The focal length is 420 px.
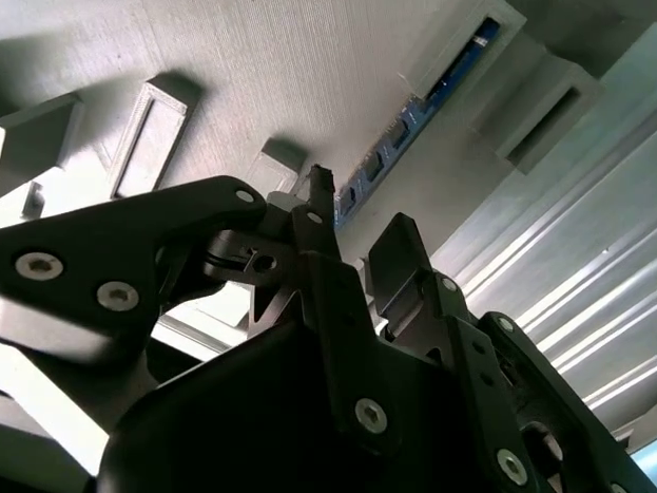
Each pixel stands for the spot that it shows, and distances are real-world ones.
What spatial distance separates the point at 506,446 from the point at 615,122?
0.483ft

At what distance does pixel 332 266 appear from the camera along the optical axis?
0.100 metres

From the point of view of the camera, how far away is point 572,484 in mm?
86

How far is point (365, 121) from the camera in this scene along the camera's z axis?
0.161 m

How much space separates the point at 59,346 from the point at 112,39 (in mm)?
130

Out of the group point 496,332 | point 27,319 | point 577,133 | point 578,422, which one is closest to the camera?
point 27,319

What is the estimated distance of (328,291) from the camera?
0.297 ft

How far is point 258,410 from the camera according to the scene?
66mm

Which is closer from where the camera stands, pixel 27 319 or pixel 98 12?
pixel 27 319

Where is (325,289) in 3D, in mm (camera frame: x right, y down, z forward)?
(-1, 9, 91)

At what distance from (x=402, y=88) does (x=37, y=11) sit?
133mm

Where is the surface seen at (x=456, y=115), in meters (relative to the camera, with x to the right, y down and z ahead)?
(0.049, -0.050, 0.158)

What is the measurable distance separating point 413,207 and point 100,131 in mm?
134

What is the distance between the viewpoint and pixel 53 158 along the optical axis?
0.171 m

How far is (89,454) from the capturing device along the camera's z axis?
0.206ft

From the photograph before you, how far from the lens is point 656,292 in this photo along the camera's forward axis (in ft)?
0.674

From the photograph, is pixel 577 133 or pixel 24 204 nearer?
pixel 577 133

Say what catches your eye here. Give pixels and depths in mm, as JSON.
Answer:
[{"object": "memory stick", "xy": [443, 84], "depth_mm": 130}]
